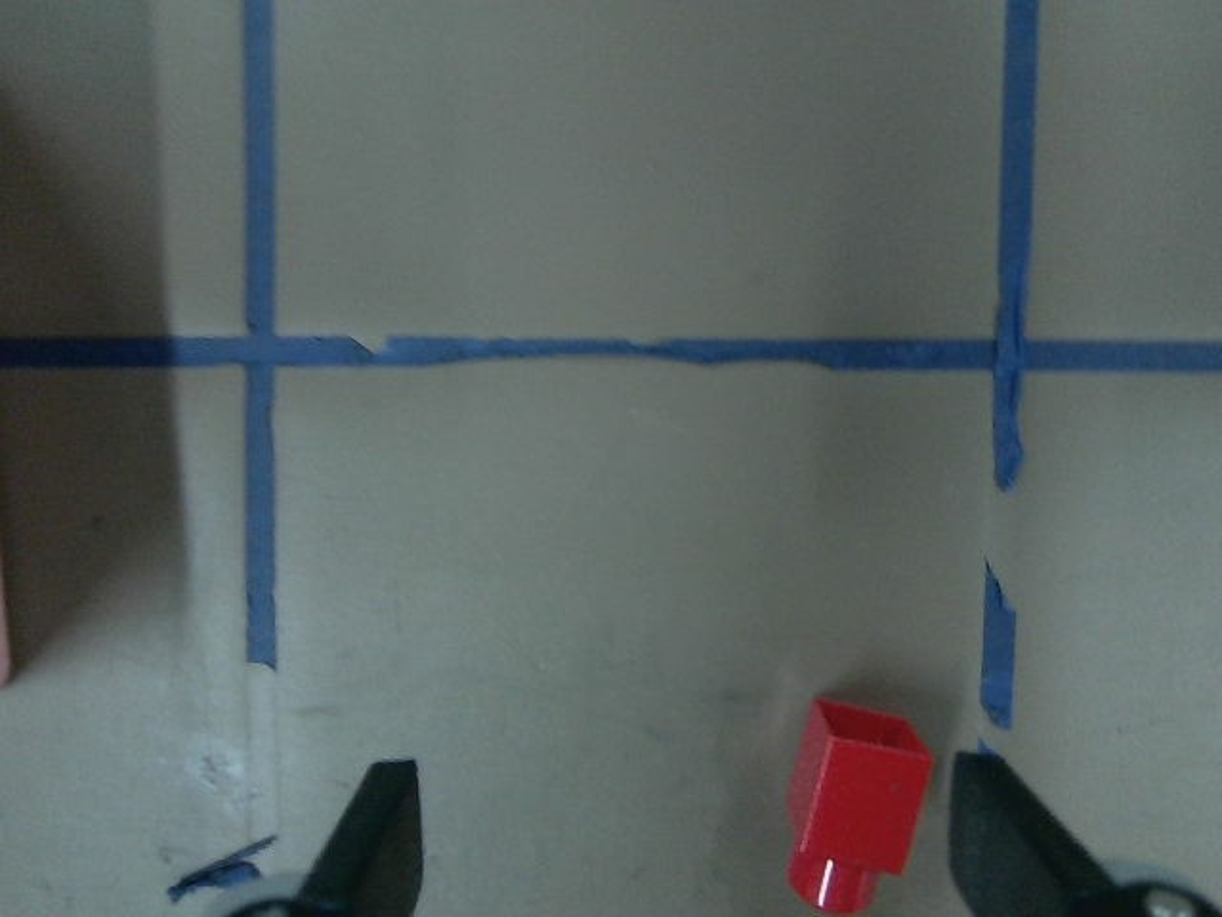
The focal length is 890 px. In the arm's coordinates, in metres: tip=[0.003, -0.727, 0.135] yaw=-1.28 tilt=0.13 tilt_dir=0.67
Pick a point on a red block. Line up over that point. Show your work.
Red block: pixel (863, 772)
Going straight down, the gripper lands at: (672, 641)
Gap right in the picture ≈ 0.054 m
Gap up in the picture ≈ -0.032 m
Picture right, in the arm's axes = (cos(yaw), sin(yaw)) = (cos(-1.28), sin(-1.28)) = (0.287, -0.958)
Picture up, in the arm's axes = (-sin(yaw), cos(yaw)) = (0.958, 0.287)
Move = gap right · picture right + gap up · picture up = 0.054 · (0.287, -0.958) + (-0.032) · (0.958, 0.287) = (-0.015, -0.061) m
Target = tip + move = (0.003, -0.727) + (-0.015, -0.061) = (-0.012, -0.788) m
Length of the move = √((-0.015)² + (-0.061)²) = 0.063 m
Lined up already (within 0.02 m)? 0.063 ≥ 0.02, so no
